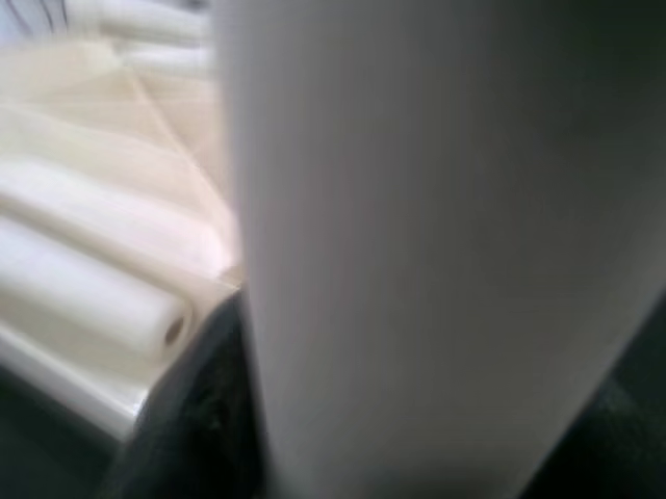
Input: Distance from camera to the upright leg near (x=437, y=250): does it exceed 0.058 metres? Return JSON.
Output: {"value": false}
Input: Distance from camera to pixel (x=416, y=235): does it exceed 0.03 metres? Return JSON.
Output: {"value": true}
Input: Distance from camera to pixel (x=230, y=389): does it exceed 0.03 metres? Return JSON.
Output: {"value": true}
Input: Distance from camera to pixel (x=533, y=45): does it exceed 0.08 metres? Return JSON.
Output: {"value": false}
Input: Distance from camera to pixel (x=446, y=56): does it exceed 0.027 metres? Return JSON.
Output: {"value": true}
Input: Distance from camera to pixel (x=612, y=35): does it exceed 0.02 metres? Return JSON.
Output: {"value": true}
